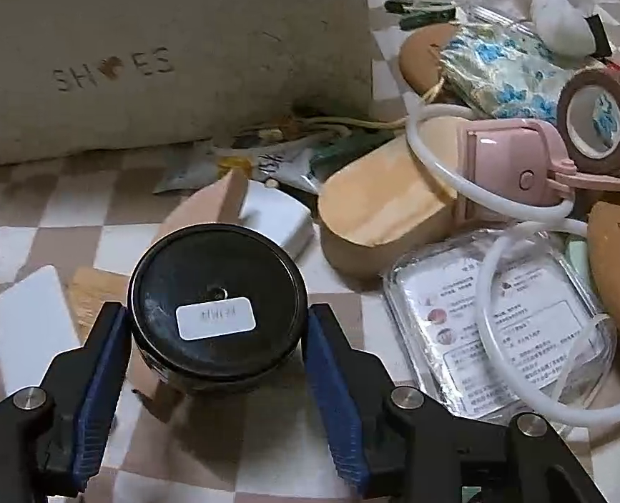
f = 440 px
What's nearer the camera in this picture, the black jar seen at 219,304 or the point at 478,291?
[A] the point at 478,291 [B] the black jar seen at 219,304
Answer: B
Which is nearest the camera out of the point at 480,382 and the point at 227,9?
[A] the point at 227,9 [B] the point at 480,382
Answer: B
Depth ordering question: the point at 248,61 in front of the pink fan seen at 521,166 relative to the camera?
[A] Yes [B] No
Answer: B
